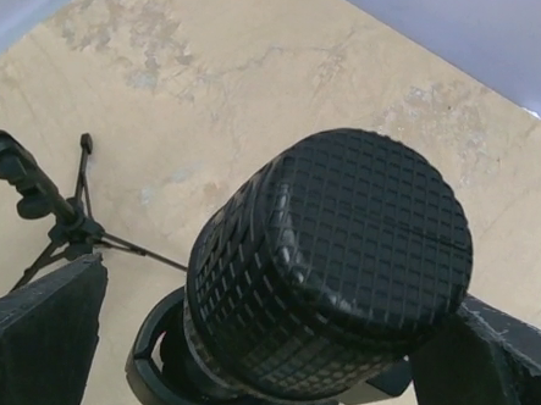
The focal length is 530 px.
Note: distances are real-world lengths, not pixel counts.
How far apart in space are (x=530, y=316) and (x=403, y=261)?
443 mm

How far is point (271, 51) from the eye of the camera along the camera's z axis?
57.2 cm

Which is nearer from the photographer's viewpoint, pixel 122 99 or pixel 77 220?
pixel 77 220

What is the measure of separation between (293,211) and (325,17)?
1.831 ft

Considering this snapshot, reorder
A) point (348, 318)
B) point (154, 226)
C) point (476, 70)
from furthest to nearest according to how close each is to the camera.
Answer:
point (476, 70) → point (154, 226) → point (348, 318)

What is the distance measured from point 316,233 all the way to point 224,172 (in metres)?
0.44

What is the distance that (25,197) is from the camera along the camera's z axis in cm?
34.4

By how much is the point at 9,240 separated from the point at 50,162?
85 mm

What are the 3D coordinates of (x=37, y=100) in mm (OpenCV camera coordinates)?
(-245, -107, 551)

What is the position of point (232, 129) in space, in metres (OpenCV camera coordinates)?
(-0.038, -0.074, 0.534)

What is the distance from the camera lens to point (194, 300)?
10.3 centimetres

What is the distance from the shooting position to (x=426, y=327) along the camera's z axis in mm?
78

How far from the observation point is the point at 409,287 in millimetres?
78

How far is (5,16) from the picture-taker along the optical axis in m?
0.59

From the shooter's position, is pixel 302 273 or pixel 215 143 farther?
pixel 215 143

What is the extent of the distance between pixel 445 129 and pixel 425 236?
482 mm

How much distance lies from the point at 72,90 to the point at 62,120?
0.121ft

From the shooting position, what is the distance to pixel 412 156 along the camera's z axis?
0.09 m

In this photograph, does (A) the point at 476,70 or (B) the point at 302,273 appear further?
(A) the point at 476,70

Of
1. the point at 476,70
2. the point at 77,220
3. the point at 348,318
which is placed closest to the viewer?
the point at 348,318

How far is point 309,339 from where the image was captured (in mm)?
79

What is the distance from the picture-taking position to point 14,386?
96 millimetres

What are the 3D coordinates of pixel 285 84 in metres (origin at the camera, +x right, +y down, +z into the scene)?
(0.016, -0.126, 0.555)
